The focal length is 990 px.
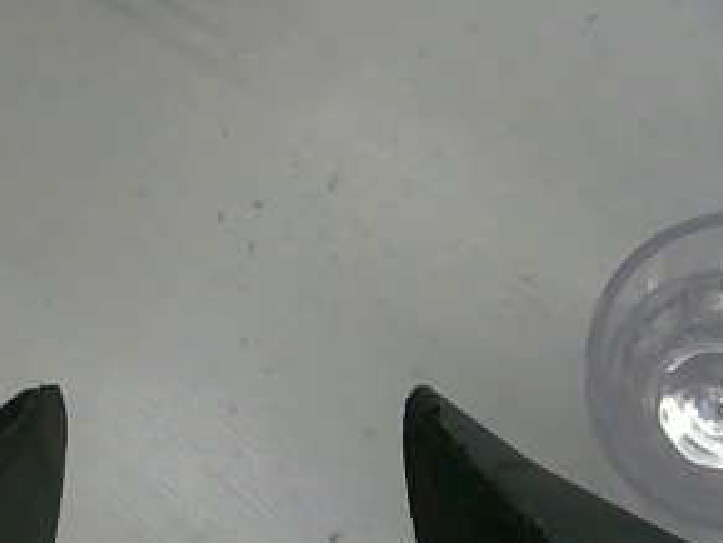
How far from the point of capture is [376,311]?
34.0 centimetres

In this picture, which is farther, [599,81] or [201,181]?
[201,181]

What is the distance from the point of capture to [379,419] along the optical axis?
1.079ft

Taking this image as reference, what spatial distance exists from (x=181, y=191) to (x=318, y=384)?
0.095 m

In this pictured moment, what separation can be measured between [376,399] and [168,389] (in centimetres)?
7.7

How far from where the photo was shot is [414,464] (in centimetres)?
14.1

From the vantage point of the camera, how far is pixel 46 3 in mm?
418

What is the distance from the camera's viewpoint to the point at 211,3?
1.294 feet

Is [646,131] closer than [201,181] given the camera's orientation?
Yes

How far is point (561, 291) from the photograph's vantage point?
0.326m

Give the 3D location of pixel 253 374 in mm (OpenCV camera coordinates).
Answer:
(-38, 36, 345)

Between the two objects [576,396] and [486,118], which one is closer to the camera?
[576,396]

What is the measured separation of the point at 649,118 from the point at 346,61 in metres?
0.109

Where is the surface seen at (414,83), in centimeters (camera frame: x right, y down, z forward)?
(1.8, -6.8, 36.1)

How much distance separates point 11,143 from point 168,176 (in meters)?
0.079

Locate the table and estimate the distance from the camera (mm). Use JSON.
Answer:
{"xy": [168, 108], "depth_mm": 386}

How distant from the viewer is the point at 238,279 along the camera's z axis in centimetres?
35.7

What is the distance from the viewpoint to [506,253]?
33.4 cm
